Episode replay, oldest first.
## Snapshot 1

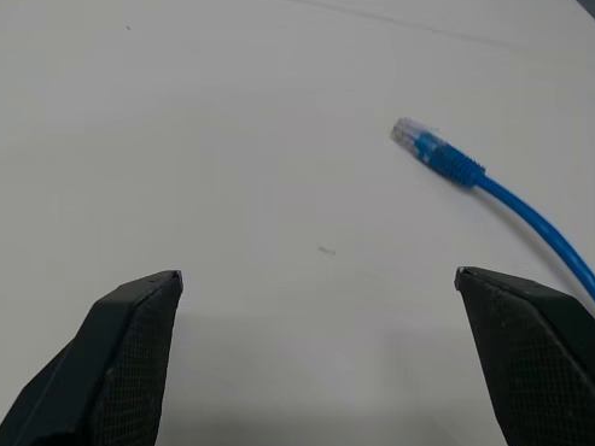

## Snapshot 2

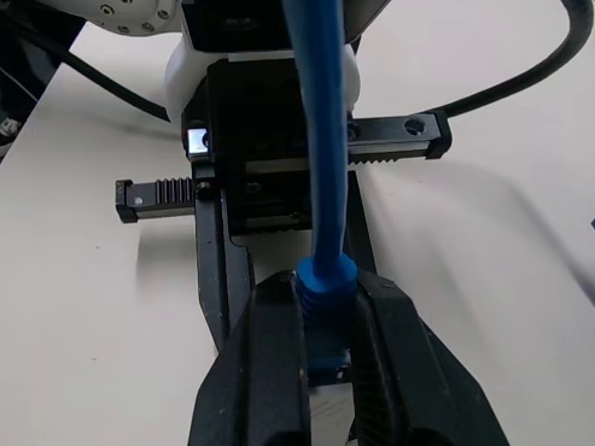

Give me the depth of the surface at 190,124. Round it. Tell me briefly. About 0.13 m from the camera.
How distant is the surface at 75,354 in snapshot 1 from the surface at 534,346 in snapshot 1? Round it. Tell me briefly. About 0.07 m.
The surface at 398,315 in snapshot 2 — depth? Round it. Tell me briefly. Approximately 0.07 m.
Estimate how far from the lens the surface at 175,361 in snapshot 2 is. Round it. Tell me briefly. It's roughly 0.15 m from the lens.
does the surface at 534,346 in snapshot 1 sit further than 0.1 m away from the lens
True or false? false
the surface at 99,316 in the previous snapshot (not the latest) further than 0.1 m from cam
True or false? false
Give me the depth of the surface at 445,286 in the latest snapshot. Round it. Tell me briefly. The camera is 0.18 m from the surface at 445,286 in the latest snapshot.
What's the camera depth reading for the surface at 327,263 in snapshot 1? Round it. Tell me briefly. Roughly 0.14 m.
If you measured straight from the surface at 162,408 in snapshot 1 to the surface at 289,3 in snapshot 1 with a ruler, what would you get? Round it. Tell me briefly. roughly 0.24 m
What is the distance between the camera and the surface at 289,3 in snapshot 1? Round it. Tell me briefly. I'd say 0.27 m.
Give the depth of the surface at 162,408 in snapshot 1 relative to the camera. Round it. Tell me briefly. It's about 0.09 m away.
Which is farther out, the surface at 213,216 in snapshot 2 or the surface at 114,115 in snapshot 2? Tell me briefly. The surface at 114,115 in snapshot 2.
